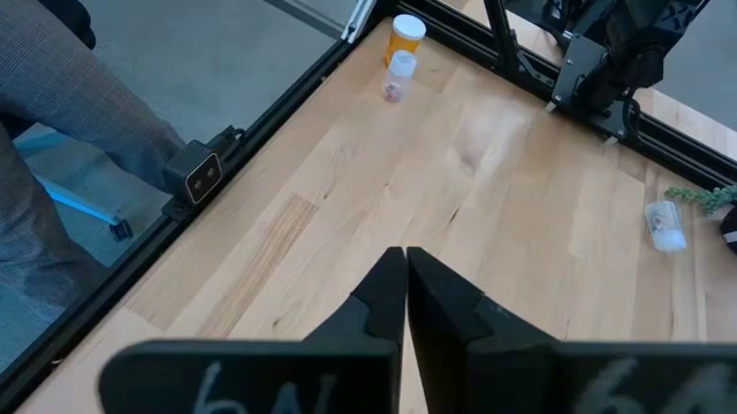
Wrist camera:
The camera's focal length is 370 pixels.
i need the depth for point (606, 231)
About 490 mm
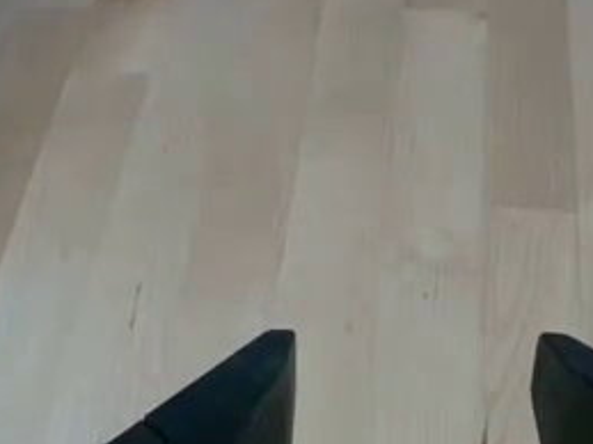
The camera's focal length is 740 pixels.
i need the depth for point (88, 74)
About 435 mm
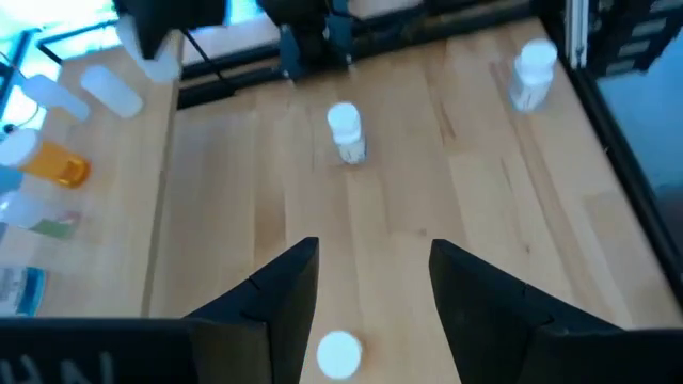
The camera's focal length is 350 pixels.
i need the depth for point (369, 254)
About 445 mm
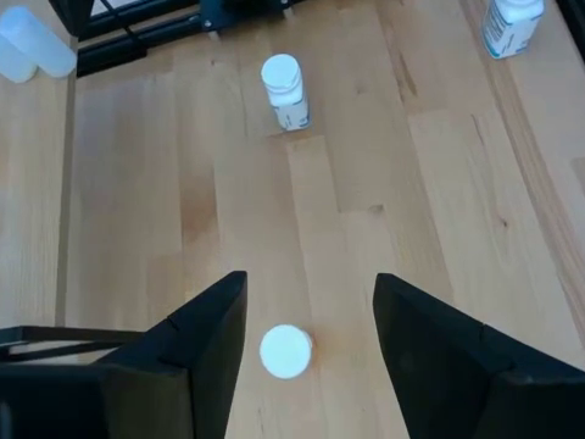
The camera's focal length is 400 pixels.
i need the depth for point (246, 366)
About 409 mm
